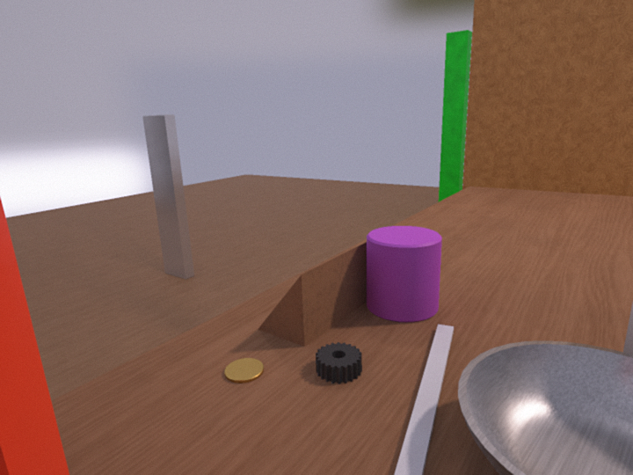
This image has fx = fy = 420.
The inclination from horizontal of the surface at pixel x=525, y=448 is 0 degrees.
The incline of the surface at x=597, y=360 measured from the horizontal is 68 degrees.
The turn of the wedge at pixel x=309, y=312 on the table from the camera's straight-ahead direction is 37 degrees.
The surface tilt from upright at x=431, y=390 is 90 degrees.
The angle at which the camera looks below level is 16 degrees.
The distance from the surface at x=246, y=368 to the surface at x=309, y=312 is 4.9 centimeters.
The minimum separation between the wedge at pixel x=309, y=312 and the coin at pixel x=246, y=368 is 2.8 centimeters.
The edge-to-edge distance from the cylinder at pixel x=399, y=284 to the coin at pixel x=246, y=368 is 8.9 centimeters.
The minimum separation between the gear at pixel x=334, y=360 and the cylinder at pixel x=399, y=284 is 5.2 centimeters.
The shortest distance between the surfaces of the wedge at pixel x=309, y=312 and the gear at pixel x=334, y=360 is 1.9 centimeters.
